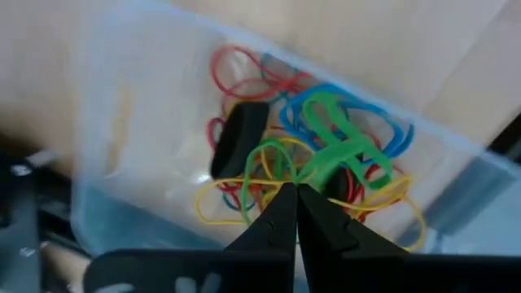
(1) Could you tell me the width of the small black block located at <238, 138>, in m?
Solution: ~0.025 meters
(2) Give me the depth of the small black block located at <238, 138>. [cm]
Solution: ~16.5 centimeters
